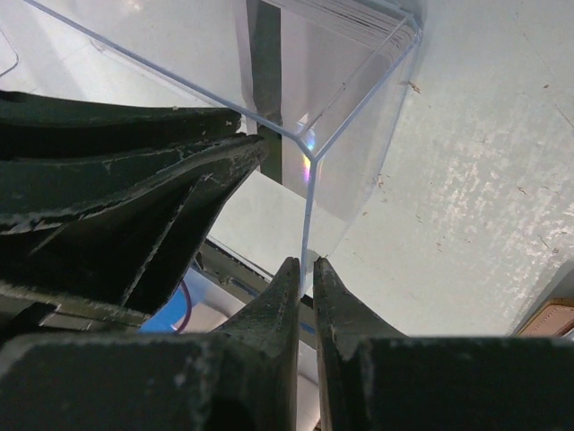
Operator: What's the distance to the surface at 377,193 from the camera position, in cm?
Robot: About 18.2 centimeters from the camera.
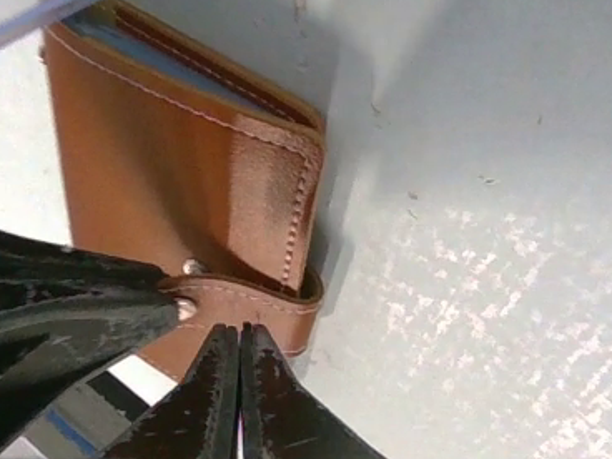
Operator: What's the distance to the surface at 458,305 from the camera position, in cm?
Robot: About 15.2 centimeters from the camera.
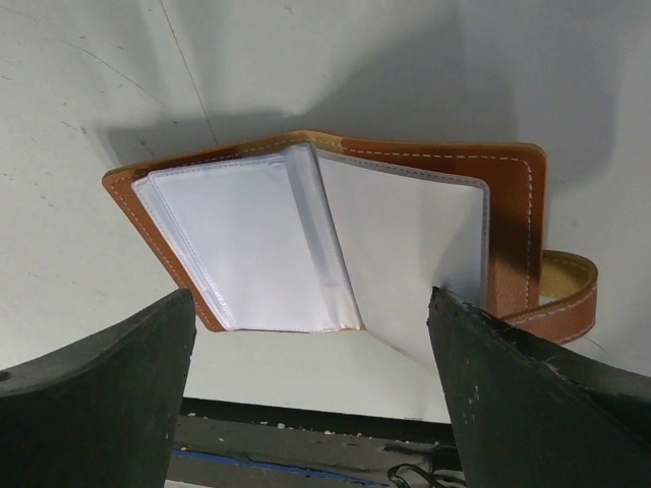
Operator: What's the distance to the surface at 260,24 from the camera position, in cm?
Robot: About 13.2 centimeters from the camera.
